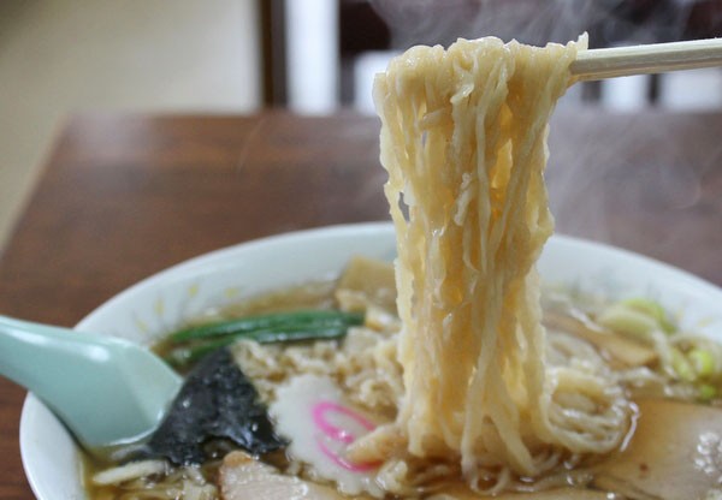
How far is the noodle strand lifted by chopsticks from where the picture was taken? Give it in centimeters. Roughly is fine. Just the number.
32
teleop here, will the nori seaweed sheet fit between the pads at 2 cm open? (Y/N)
N
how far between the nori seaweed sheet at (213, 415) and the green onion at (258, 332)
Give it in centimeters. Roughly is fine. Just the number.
5
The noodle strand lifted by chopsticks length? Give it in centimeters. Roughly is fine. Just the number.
11
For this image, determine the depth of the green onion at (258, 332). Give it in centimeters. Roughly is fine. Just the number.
39
